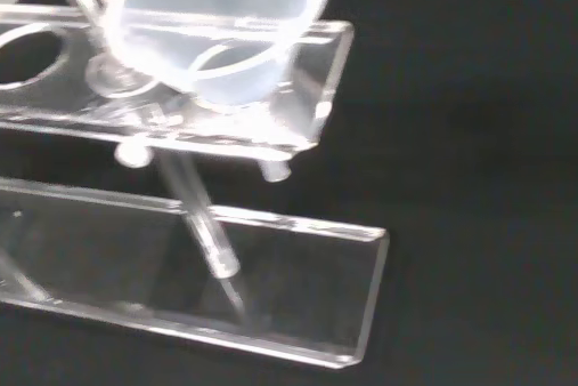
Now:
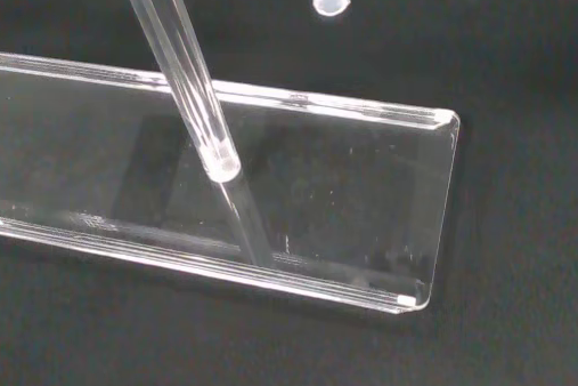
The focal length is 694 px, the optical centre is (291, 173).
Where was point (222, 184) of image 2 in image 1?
[225, 279]
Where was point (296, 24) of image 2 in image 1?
hidden
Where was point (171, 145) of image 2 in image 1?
[189, 252]
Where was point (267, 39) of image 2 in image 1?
[257, 176]
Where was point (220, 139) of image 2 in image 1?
[222, 250]
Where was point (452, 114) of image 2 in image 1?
[383, 231]
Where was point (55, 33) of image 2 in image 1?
[107, 171]
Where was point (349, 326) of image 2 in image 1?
[308, 376]
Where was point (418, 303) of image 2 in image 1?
[354, 359]
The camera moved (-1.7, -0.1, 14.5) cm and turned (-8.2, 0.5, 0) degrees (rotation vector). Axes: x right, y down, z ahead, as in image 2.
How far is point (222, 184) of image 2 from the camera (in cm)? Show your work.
In image 1: (225, 279)
Lens distortion: small
Corrected for the turn = (225, 279) rotated by (8.2, -0.5, 0) degrees = (220, 179)
Parallax in y = 179 - 184 = -5 px, too small to triangulate
Depth by eye ≈ 31.5 cm
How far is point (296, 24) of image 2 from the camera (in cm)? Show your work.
In image 1: hidden, so can't triangulate
Depth by eye ≈ 36.4 cm
